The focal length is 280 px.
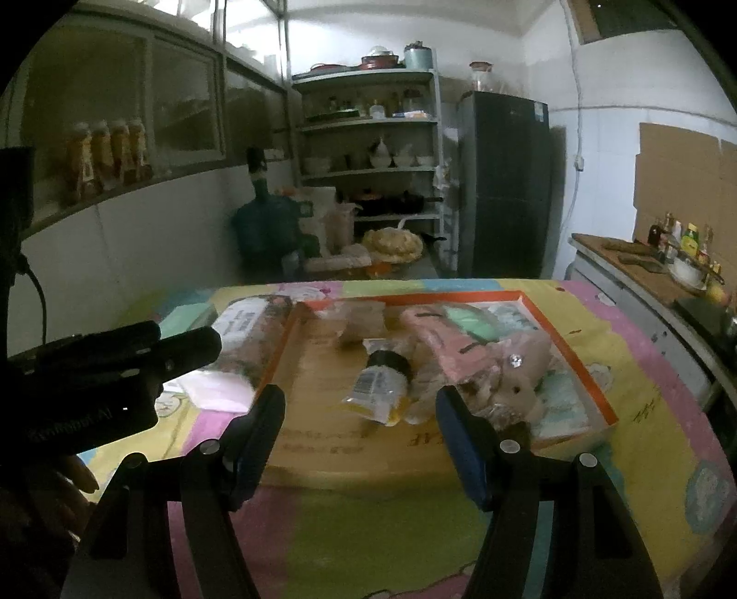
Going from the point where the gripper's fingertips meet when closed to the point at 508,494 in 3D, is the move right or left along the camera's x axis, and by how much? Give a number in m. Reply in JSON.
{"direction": "right", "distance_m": 0.036}

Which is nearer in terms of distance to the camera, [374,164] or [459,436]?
[459,436]

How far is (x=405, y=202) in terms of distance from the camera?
187.3 centimetres

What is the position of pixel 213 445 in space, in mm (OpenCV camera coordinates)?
(-47, 41, 73)

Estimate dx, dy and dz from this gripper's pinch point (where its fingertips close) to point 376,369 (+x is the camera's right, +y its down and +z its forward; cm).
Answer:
(1.0, 0.8, 10.1)

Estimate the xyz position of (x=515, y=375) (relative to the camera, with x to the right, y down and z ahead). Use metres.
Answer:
(0.117, 0.047, 0.193)

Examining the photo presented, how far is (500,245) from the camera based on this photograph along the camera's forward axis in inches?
69.55

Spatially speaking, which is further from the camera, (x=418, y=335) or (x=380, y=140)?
(x=380, y=140)

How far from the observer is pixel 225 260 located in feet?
3.10

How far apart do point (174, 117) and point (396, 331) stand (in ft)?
3.43

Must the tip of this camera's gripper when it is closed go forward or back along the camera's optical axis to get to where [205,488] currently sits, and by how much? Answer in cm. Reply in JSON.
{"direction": "back", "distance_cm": 7.4}

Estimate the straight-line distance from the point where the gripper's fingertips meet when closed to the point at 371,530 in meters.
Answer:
0.10

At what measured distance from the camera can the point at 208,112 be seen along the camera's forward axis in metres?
0.84

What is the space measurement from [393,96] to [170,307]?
213.3 cm

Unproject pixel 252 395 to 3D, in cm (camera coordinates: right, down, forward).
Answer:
(-9.5, 6.9, 22.4)

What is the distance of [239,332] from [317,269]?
817 mm

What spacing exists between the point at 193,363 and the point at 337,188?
2.10m

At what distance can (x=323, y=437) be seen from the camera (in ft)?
0.70

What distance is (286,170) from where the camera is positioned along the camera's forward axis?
1603mm

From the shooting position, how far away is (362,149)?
6.098ft

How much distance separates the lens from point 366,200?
1.86 meters

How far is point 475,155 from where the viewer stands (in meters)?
1.48

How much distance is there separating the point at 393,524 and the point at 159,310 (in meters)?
0.54

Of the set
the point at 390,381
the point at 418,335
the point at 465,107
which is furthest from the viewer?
the point at 465,107

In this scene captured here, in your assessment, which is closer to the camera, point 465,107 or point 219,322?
point 219,322

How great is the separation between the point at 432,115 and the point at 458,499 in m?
2.06

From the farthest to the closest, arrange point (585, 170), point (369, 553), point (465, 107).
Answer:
point (465, 107) > point (585, 170) > point (369, 553)
